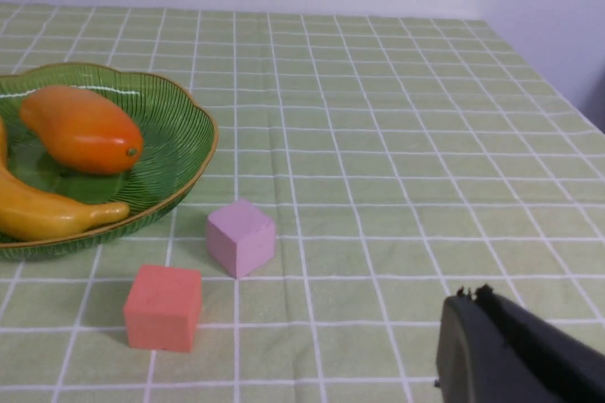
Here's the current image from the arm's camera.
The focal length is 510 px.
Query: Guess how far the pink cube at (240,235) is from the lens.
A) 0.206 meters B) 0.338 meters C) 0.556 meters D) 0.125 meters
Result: B
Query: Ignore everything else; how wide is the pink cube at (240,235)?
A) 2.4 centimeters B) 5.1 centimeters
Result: B
